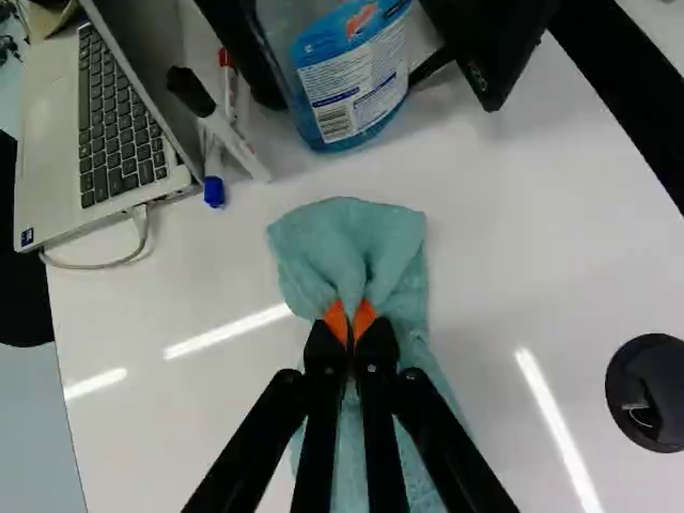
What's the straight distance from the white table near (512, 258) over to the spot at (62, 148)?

48.9 centimeters

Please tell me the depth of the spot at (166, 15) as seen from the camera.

25.1 centimeters

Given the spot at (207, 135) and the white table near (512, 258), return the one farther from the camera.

The spot at (207, 135)

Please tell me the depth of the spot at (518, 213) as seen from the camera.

22.3 centimeters

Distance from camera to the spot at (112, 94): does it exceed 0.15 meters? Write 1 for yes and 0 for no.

1

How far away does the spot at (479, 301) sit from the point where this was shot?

21.3 centimeters

